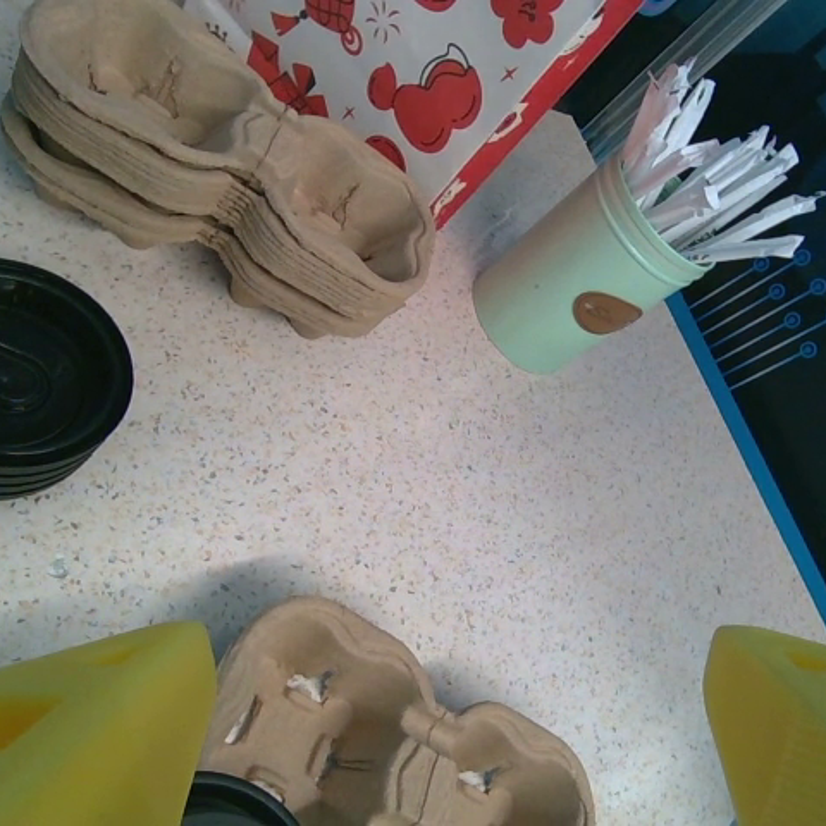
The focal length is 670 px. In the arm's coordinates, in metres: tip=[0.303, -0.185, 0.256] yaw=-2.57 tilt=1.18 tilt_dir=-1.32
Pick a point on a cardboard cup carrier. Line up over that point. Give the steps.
Cardboard cup carrier: at (398, 723)
Going straight down, the gripper lands at: (70, 783)
Error right in the image ≈ 0.128 m
Error up in the image ≈ 0.032 m
Image right, in the arm's axes = (cos(yaw), sin(yaw)) = (cos(-2.57), sin(-2.57)) = (-0.841, -0.541)
Image up, in the arm's axes = (-sin(yaw), cos(yaw)) = (0.541, -0.841)
Move = error right · image right + error up · image up = 0.128 · (-0.841, -0.541) + 0.032 · (0.541, -0.841) = (-0.090, -0.096) m
Target = tip + move = (0.303, -0.185) + (-0.090, -0.096) = (0.213, -0.281) m
Length of the move = √((-0.090)² + (-0.096)²) = 0.132 m
Lined up before moving (within 0.02 m)? 0.132 ≥ 0.02, so no
